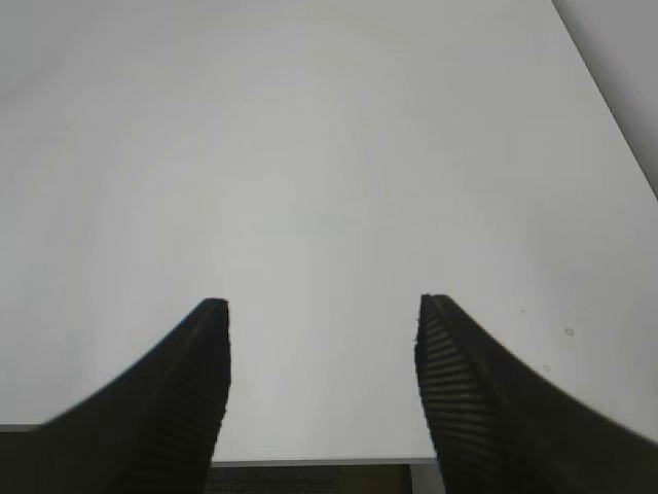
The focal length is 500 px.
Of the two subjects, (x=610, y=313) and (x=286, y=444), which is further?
(x=610, y=313)

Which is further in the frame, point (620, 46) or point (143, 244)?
point (620, 46)

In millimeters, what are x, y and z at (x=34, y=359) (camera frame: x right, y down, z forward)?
(-208, 92, 357)

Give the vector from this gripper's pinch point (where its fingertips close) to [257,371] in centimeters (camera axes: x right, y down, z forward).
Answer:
(-5.0, 7.4, 23.2)

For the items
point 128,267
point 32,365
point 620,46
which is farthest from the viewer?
point 620,46

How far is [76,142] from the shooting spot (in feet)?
1.618

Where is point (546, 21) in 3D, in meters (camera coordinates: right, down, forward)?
(0.263, -0.254, 0.624)

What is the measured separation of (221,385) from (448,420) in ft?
0.158

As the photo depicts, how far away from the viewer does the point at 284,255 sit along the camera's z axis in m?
0.412

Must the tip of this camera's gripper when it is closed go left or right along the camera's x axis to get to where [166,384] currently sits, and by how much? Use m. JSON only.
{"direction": "left", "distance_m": 0.025}

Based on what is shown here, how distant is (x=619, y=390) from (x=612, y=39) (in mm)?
408

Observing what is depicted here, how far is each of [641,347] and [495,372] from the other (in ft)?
1.137

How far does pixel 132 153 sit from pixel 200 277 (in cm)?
16.3

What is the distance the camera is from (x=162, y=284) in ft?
1.295

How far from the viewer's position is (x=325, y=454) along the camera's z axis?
1.052 feet

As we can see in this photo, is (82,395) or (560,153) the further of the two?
(560,153)

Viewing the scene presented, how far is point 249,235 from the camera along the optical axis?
42.4 cm

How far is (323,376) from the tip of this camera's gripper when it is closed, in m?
0.242

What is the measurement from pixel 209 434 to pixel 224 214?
1.138 ft

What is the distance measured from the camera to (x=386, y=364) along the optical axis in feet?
1.167

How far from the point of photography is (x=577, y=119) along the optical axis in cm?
51.3

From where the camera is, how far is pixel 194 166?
18.64 inches

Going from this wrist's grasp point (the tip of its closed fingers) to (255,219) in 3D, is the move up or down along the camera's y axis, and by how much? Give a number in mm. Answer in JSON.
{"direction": "up", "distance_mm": 33}

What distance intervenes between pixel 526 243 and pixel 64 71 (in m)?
0.513

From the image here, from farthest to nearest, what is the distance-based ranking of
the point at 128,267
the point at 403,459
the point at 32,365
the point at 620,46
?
the point at 620,46
the point at 128,267
the point at 32,365
the point at 403,459

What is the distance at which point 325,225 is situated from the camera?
431 millimetres

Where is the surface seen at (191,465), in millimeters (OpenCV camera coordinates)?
(-25, 42, 90)
